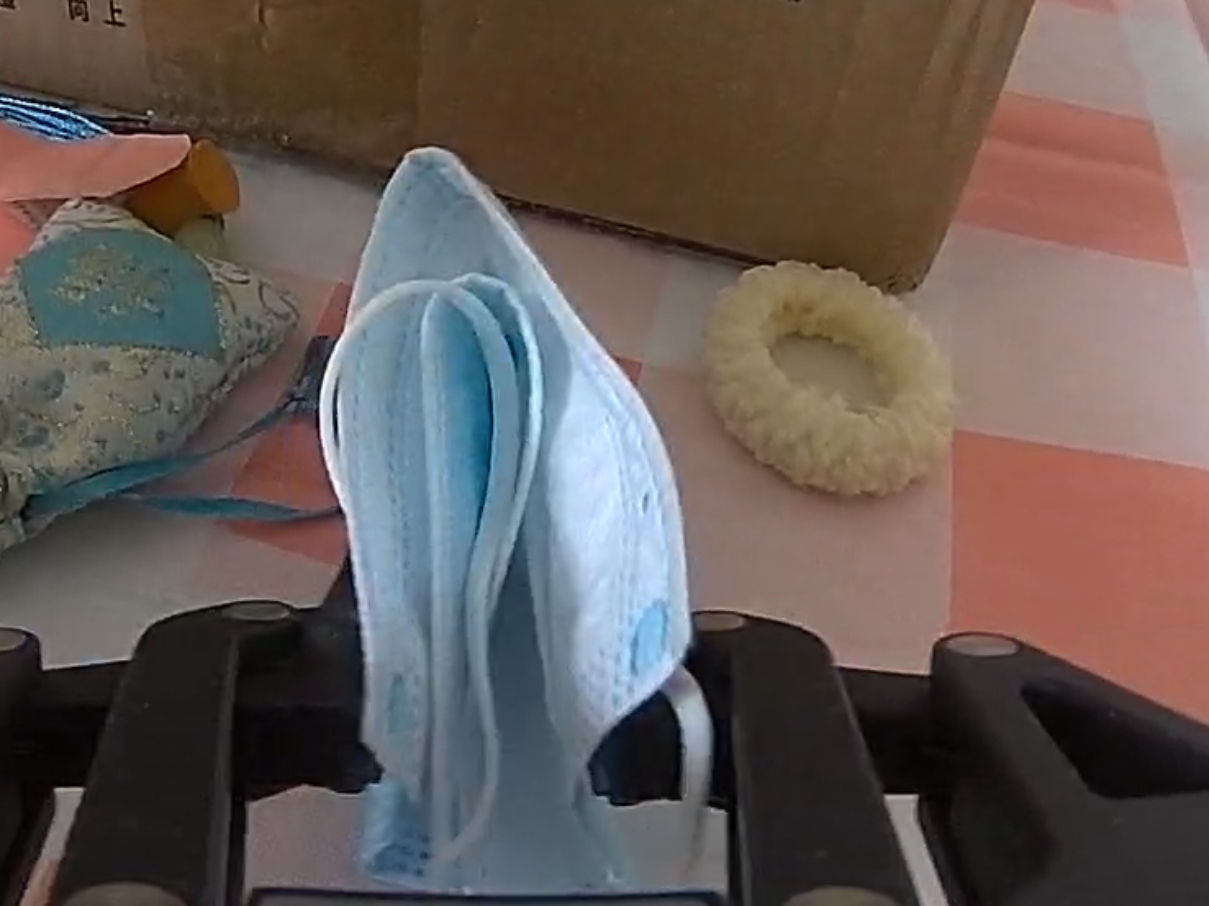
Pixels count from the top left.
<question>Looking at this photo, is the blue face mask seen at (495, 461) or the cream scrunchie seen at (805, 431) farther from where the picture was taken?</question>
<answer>The cream scrunchie.</answer>
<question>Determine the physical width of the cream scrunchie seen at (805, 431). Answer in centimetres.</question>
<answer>5 centimetres.</answer>
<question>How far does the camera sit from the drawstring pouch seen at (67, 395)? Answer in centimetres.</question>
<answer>17 centimetres.</answer>
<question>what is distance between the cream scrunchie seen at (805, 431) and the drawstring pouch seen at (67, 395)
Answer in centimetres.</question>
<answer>11 centimetres.</answer>
